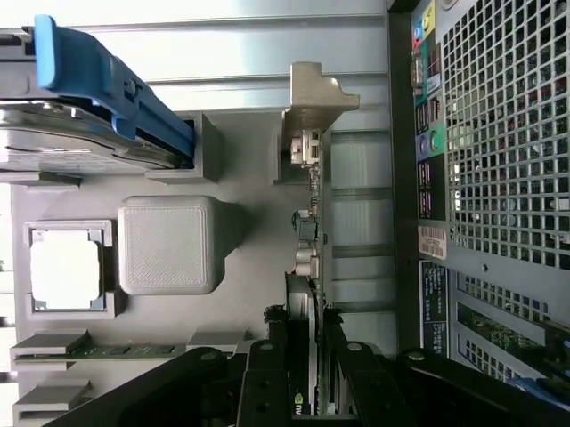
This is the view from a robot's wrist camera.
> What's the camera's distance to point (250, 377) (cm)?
I'd estimate 8.7 cm.
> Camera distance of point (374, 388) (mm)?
About 83 mm.
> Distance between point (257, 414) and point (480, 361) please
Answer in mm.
Best guess: 168 mm.
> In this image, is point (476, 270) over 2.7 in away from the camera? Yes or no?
yes
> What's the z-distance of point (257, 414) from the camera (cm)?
The camera is 7.2 cm from point (257, 414).
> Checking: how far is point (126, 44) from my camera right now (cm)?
That's 24.0 cm.
